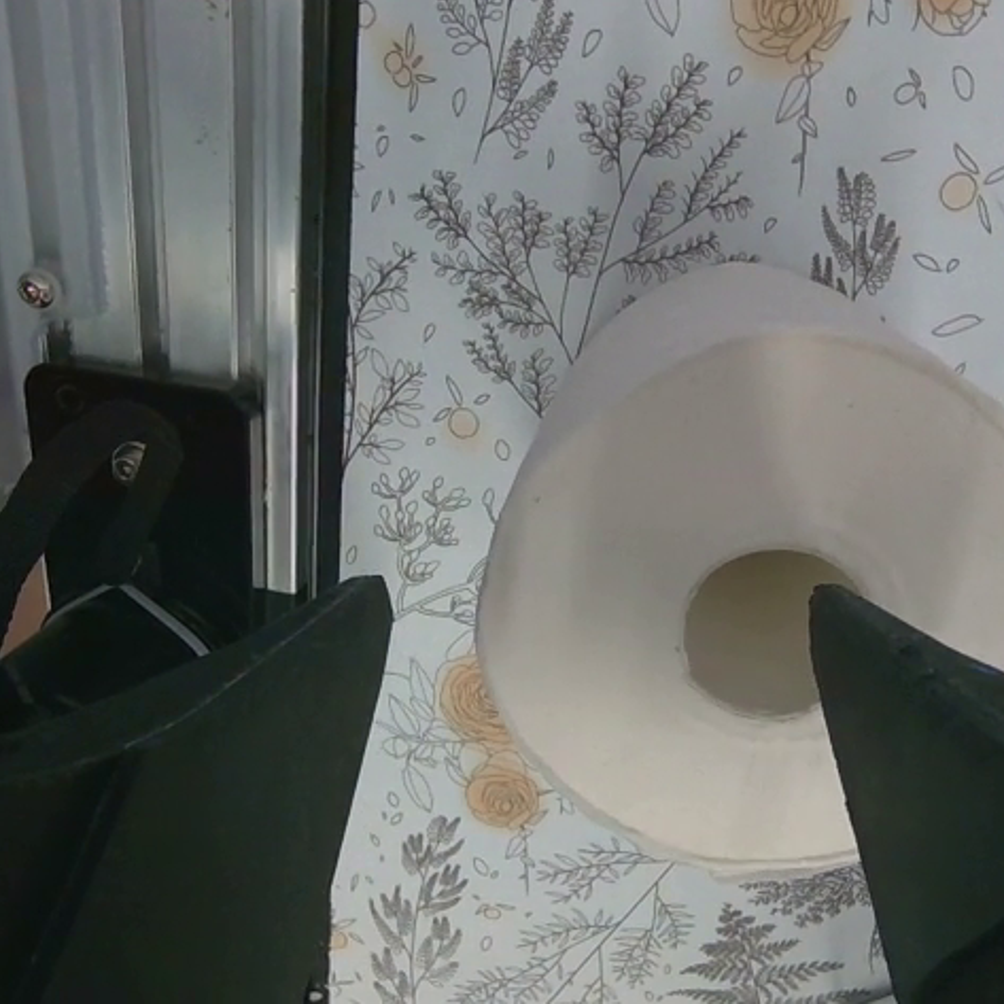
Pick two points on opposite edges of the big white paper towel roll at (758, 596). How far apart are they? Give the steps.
Actual size ≈ 10.6 cm
Edge pixels: (595, 816), (934, 359)
Size in the image = sqrt((934 - 595)^2 + (816 - 359)^2) = 569 px
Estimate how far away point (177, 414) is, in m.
0.251
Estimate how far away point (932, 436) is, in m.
0.133
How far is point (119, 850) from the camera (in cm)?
6.8
